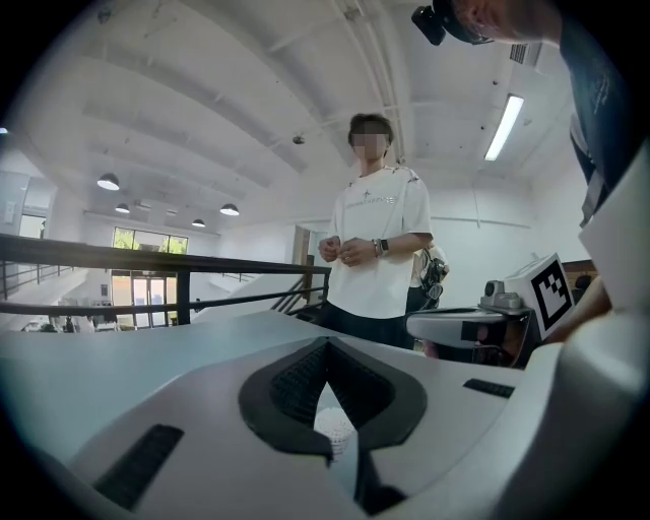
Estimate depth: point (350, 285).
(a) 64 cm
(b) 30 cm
(a) 64 cm
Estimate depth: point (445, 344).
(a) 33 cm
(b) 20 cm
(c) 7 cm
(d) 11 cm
(d) 11 cm
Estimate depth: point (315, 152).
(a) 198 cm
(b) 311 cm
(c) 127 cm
(b) 311 cm
